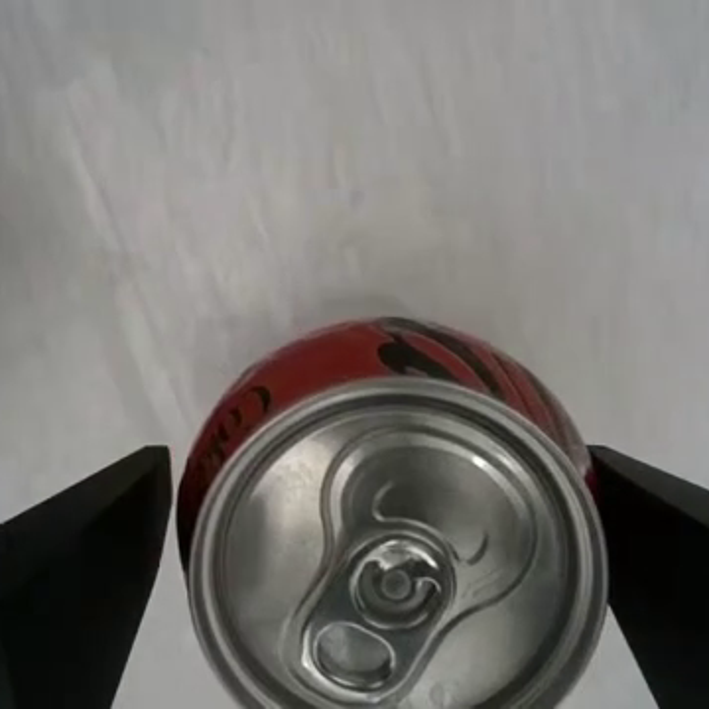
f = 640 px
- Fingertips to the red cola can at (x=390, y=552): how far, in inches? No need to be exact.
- about 1 inch
